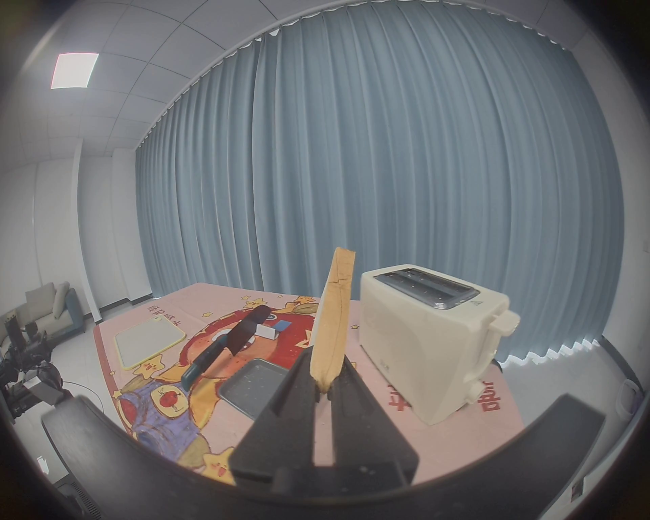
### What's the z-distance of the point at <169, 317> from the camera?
46.7 cm

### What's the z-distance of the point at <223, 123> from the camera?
112.7 cm

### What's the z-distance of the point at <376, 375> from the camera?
26.1 cm

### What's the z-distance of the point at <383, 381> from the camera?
24.6 cm

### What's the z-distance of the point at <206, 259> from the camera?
154.0 cm

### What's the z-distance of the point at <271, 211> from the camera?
116.0 cm

